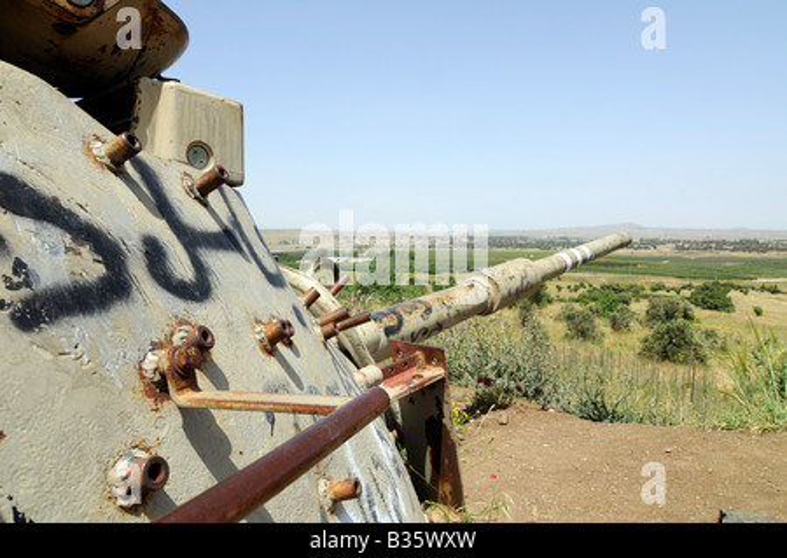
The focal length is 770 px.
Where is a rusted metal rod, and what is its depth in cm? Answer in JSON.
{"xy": [296, 455], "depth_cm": 167.1}
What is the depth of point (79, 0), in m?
2.151
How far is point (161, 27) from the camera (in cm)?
238.2
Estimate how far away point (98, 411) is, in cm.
175.5
